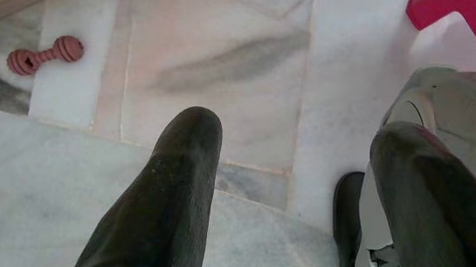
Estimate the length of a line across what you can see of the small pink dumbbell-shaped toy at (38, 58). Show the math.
Physical size: about 11.8 cm
Edge pixels: (9, 67), (82, 45)
Size in pixels = sqrt((82 - 9)^2 + (67 - 45)^2) = 76 px
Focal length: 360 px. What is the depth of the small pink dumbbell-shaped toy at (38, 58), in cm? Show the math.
Depth = focal length * physical size / size in pixels = 360 * 11.8 / 76 = 55.9 cm
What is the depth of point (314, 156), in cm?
54.1
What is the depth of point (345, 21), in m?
0.567
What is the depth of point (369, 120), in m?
0.546
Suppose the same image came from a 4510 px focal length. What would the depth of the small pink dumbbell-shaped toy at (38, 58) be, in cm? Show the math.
Depth = focal length * physical size / size in pixels = 4510 * 11.8 / 76 = 700.2 cm
